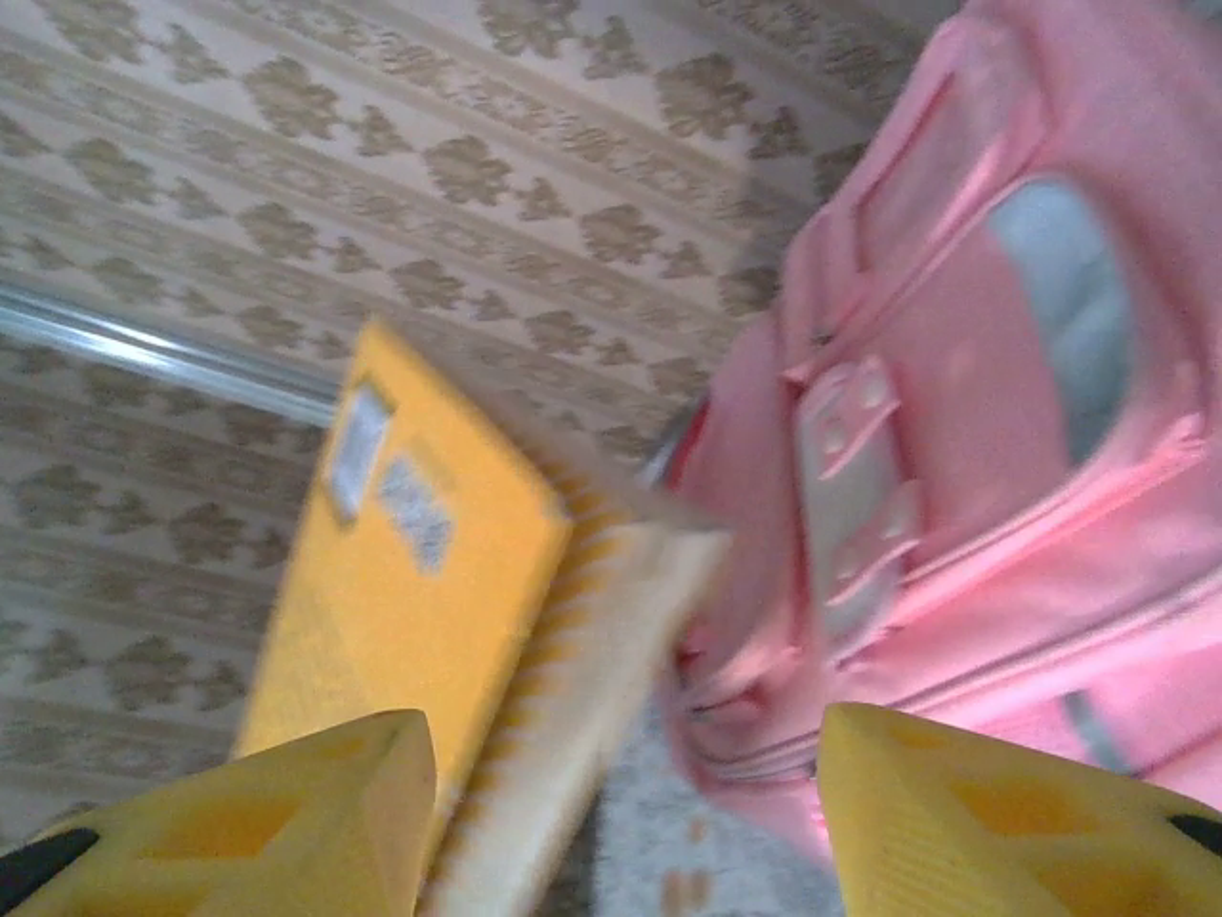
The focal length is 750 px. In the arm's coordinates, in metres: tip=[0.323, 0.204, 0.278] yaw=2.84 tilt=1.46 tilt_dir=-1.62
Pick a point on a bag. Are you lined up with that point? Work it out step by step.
Bag: pixel (955, 421)
Where the gripper would land if lowered vertically: right of the image
Gap right in the image ≈ -0.010 m
Gap up in the image ≈ 0.139 m
Image right, in the arm's axes = (cos(yaw), sin(yaw)) = (cos(2.84), sin(2.84)) = (-0.955, 0.297)
Image up, in the arm's axes = (-sin(yaw), cos(yaw)) = (-0.297, -0.955)
Move = gap right * image right + gap up * image up = -0.010 * (-0.955, 0.297) + 0.139 * (-0.297, -0.955) = (-0.032, -0.136) m
Goal = tip + move = (0.323, 0.204) + (-0.032, -0.136) = (0.291, 0.068) m
Distance to move = sqrt((-0.032)^2 + (-0.136)^2) = 0.140 m
Lined up (within 0.02 m)? 0.140 >= 0.02, so no
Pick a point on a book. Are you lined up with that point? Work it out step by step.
Book: pixel (411, 554)
Where the gripper would land if lowered vertically: right of the image
Gap right in the image ≈ -0.053 m
Gap up in the image ≈ 0.065 m
Image right, in the arm's axes = (cos(yaw), sin(yaw)) = (cos(2.84), sin(2.84)) = (-0.955, 0.297)
Image up, in the arm's axes = (-sin(yaw), cos(yaw)) = (-0.297, -0.955)
Move = gap right * image right + gap up * image up = -0.053 * (-0.955, 0.297) + 0.065 * (-0.297, -0.955) = (0.031, -0.078) m
Goal = tip + move = (0.323, 0.204) + (0.031, -0.078) = (0.354, 0.126) m
Distance to move = sqrt(0.031^2 + (-0.078)^2) = 0.084 m
Lined up (within 0.02 m)? 0.084 >= 0.02, so no
